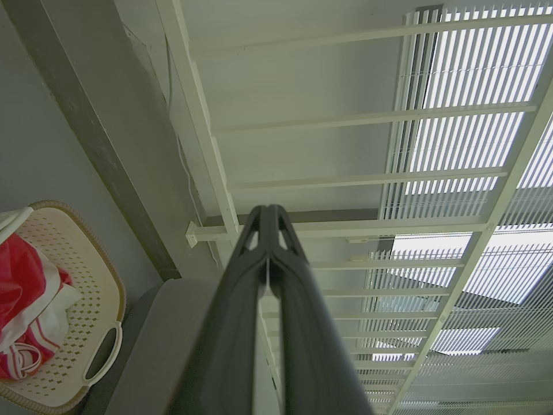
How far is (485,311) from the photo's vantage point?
60.26 inches

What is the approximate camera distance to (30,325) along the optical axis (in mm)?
418

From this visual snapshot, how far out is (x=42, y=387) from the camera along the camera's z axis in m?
0.403

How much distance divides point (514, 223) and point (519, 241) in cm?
9.4

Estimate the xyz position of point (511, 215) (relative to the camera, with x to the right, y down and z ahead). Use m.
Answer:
(0.946, 0.034, 1.175)

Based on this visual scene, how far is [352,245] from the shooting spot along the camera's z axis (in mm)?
1201

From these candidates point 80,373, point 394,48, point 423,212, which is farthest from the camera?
point 423,212

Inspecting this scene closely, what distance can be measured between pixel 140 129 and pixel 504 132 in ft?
3.606

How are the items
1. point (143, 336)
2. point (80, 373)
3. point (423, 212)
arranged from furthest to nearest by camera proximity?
point (423, 212)
point (143, 336)
point (80, 373)

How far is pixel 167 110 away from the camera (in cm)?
89.0

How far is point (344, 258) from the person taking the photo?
125.9cm

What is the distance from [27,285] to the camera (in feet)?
1.293

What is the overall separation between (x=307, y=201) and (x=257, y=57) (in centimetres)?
61.3

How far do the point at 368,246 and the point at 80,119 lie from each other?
1.070 meters

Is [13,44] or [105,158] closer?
[13,44]

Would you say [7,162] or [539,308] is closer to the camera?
[7,162]

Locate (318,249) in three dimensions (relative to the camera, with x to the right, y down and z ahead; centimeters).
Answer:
(18.2, 18.3, 126.4)

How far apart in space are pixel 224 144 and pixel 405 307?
114.1 cm

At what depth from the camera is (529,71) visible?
78.6 cm

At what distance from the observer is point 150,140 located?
2.540 ft

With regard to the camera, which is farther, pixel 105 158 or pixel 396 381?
pixel 396 381

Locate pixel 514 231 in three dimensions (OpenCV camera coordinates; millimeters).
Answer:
(978, 101, 1201)

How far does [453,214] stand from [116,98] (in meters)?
1.227
